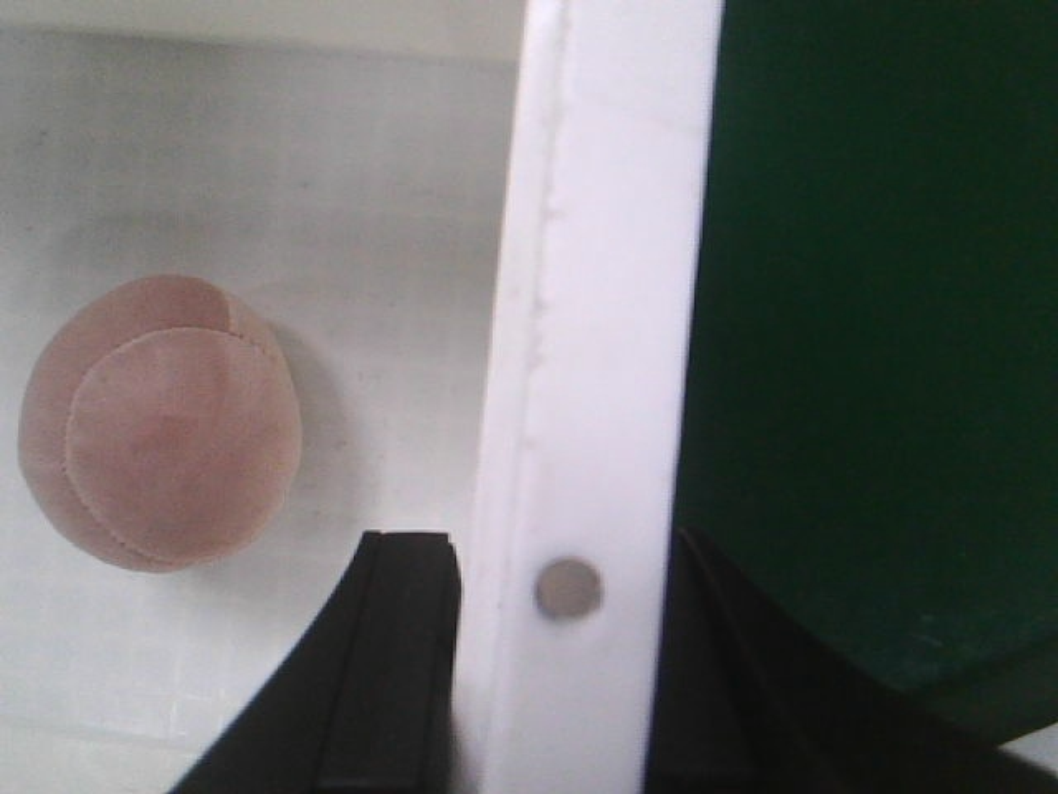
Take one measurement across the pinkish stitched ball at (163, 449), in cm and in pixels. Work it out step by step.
Physical size ~ 8.1 cm
Endpoints: (117, 288), (196, 561)
Size in the image = sqrt((196 - 117)**2 + (561 - 288)**2) = 284 px
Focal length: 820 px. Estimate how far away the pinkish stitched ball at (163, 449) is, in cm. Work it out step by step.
Depth = focal length * physical size / size in the image = 820 * 8.1 / 284 = 23.4 cm
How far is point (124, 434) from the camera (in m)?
0.221
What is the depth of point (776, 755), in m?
0.074
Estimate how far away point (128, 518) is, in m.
0.224
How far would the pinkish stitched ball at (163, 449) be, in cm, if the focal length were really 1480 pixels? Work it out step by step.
Depth = focal length * physical size / size in the image = 1480 * 8.1 / 284 = 42.2 cm
